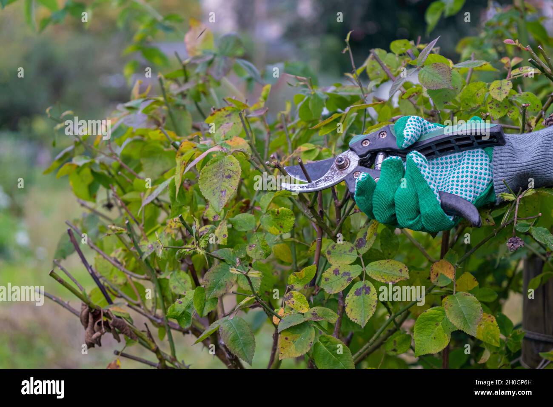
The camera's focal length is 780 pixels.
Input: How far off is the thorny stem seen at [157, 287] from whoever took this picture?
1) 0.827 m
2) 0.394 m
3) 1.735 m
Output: 1
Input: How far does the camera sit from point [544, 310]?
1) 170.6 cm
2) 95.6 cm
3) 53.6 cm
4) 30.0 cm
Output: 2
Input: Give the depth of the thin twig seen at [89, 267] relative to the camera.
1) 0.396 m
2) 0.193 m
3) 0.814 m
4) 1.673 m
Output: 3
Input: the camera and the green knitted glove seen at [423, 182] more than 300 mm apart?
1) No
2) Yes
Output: 2
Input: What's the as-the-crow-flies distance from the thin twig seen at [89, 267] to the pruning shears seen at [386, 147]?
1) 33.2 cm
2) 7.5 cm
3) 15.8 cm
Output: 1
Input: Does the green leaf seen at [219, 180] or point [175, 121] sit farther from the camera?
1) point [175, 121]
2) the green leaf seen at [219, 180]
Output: 1
